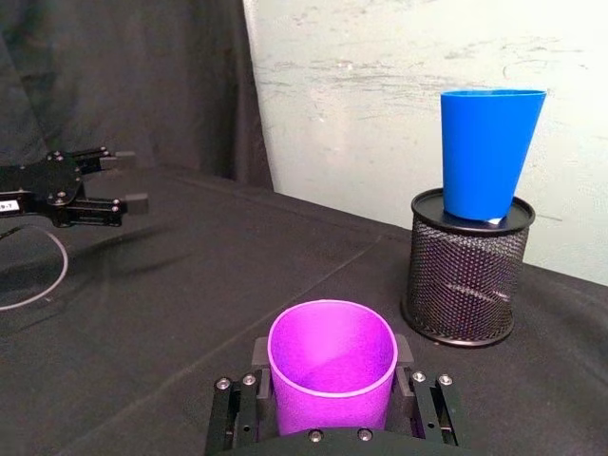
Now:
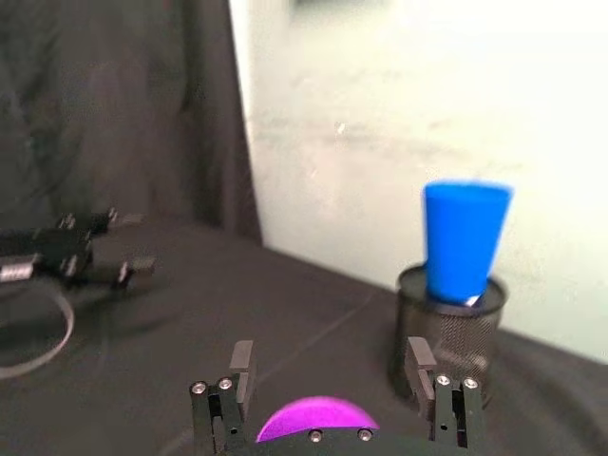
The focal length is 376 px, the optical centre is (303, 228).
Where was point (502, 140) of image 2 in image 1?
[528, 66]
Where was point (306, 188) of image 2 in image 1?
[315, 135]
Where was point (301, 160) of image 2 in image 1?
[309, 105]
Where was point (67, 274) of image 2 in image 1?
[55, 205]
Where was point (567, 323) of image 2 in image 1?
[592, 264]
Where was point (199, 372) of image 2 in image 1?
[202, 311]
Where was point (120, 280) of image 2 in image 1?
[113, 215]
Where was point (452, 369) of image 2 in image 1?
[470, 300]
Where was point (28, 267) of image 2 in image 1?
[15, 201]
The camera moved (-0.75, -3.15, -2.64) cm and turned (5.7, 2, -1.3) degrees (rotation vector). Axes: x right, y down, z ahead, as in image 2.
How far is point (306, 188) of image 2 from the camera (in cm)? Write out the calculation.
Match in image 1: (315, 135)
Lens distortion: small
Corrected for the turn = (315, 135) rotated by (-5.7, -2, 1.3) degrees = (303, 174)
Parallax in y = 174 - 188 = -14 px
Pixels from centre = 174 - 228 = -54 px
Depth = (focal length * move down - pixels from centre * move ahead) / parallax = (376 * (-3.15) - (-54) * (-2.64)) / (-14) = (-1184.4 - 142.56) / (-14) = -1326.96 / (-14) = 94.8 cm
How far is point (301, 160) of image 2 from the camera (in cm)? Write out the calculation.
Match in image 1: (309, 105)
Lens distortion: small
Corrected for the turn = (309, 105) rotated by (-5.7, -2, 1.3) degrees = (298, 145)
Parallax in y = 145 - 160 = -15 px
Pixels from centre = 145 - 228 = -83 px
Depth = (focal length * move down - pixels from centre * move ahead) / parallax = (376 * (-3.15) - (-83) * (-2.64)) / (-15) = (-1184.4 - 219.12) / (-15) = -1403.52 / (-15) = 93.6 cm
